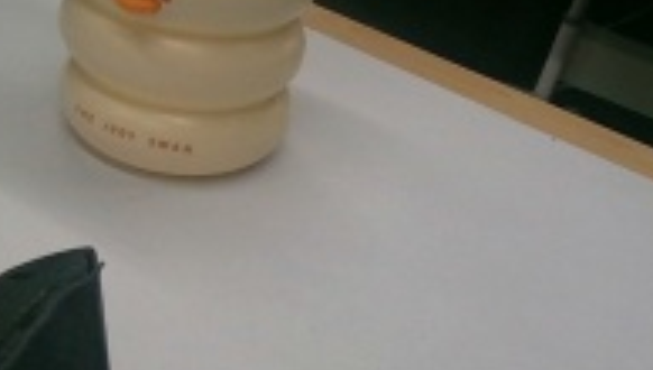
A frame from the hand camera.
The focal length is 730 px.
Euclidean the cup at x=186, y=25–the spot at x=385, y=213 - 11.9 cm
distance from camera to the spot at x=530, y=213 - 35.7 cm
camera depth of the cup at x=186, y=25 - 27.4 cm
range to the spot at x=456, y=190 - 36.0 cm
the spot at x=385, y=213 observed depth - 32.8 cm
the spot at x=610, y=169 ↔ the spot at x=314, y=38 distance - 20.3 cm
